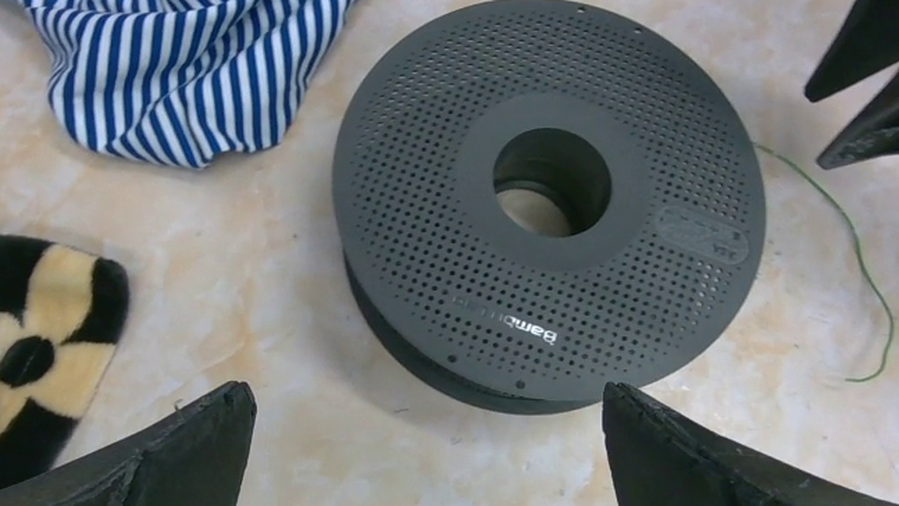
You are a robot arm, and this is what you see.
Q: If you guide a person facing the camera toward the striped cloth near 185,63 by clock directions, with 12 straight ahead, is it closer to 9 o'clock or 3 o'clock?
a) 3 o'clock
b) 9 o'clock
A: a)
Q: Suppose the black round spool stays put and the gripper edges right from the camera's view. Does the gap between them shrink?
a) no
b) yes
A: b)
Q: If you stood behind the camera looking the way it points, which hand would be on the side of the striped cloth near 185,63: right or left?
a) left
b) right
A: a)
